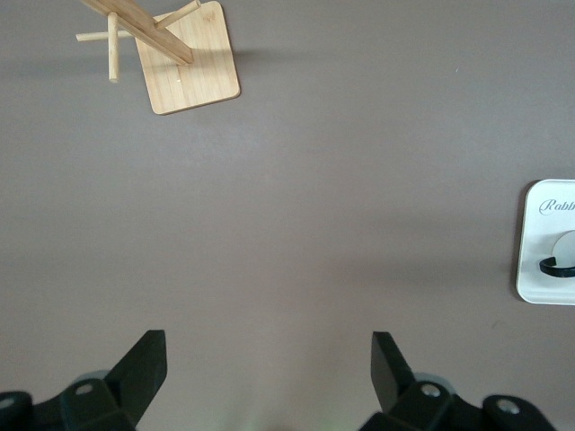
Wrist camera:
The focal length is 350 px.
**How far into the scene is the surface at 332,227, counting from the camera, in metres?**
The surface at 332,227 sits about 0.63 metres away.

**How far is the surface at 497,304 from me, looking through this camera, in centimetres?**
Close to 63 centimetres.

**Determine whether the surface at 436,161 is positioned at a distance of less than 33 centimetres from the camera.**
no

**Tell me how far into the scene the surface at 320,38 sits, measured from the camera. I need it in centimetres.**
Close to 59 centimetres.

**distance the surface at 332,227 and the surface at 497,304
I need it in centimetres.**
Around 33 centimetres, point to point.

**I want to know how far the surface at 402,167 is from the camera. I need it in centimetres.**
It's roughly 61 centimetres from the lens.

